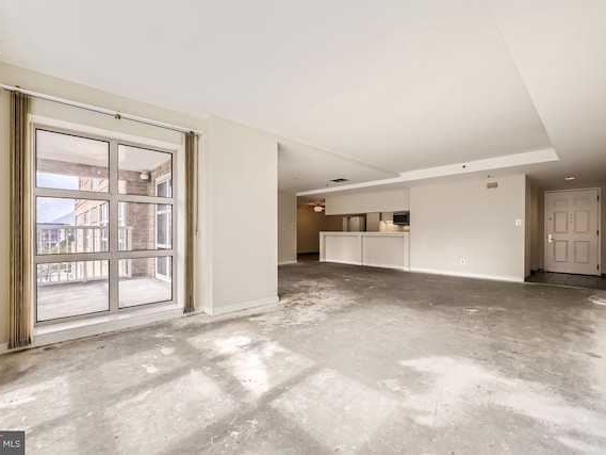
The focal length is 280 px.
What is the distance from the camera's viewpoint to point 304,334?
3.16m

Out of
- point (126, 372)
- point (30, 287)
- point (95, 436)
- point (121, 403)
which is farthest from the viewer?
point (30, 287)

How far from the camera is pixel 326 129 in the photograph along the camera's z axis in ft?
14.3

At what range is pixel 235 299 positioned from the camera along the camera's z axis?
3.95 metres

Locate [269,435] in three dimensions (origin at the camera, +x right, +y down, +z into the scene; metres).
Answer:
(-0.19, 1.17, 1.58)

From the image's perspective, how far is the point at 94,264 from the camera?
13.3 feet

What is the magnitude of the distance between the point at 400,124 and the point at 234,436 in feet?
13.7

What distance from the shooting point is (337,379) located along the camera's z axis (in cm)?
219

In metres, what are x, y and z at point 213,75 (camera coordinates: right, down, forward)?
(-0.91, -1.55, 2.82)

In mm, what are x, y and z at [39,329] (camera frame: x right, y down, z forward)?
(-2718, 1053, 2796)

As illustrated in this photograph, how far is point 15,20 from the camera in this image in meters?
2.08

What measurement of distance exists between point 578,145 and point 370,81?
378 centimetres

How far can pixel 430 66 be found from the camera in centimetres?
271

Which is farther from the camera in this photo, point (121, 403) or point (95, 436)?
point (121, 403)

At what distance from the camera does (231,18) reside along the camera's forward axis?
6.74 ft

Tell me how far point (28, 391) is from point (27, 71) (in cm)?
293

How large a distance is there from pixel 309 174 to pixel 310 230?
24.0 feet

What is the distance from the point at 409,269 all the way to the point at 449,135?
15.5 feet

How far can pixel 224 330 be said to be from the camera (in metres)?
3.20

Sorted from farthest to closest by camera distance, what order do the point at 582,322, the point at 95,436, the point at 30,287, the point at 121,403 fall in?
the point at 582,322 → the point at 30,287 → the point at 121,403 → the point at 95,436

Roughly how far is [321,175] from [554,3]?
566 cm

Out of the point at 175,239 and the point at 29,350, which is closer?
the point at 29,350

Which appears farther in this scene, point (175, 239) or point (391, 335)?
point (175, 239)
